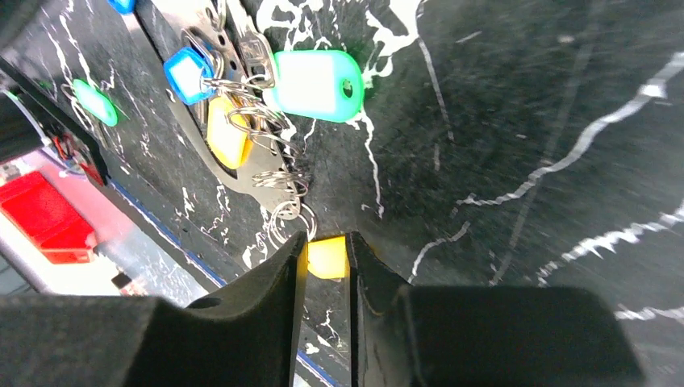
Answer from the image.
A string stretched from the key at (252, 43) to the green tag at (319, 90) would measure 3.7 centimetres.
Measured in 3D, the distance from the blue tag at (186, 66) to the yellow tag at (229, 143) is 3.8 centimetres.
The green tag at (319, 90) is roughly 2.4 centimetres across.
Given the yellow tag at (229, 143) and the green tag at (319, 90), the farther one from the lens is the yellow tag.
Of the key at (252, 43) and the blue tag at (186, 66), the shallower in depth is the key.
